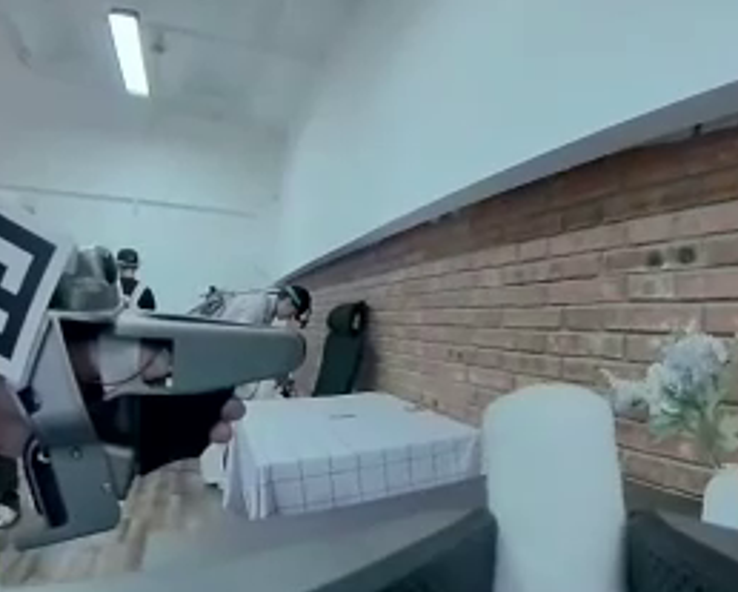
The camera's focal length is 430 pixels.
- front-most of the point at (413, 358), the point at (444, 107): The point at (444, 107)
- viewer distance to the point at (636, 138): 63.6 cm
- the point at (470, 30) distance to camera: 113.0 cm
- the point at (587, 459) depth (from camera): 9.4 cm
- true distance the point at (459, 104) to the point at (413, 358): 91.3 cm
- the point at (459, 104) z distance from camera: 114.4 cm
